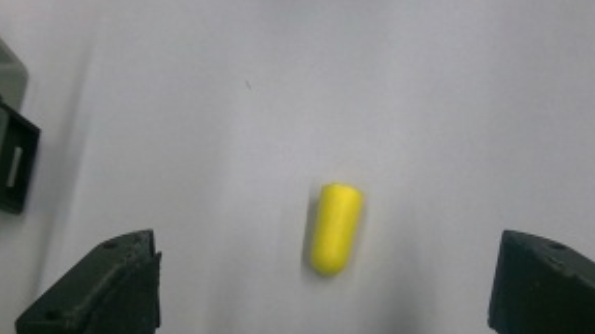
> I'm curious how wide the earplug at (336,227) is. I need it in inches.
0.5
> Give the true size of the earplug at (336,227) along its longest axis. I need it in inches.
1.0
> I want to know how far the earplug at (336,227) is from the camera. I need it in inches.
4.9
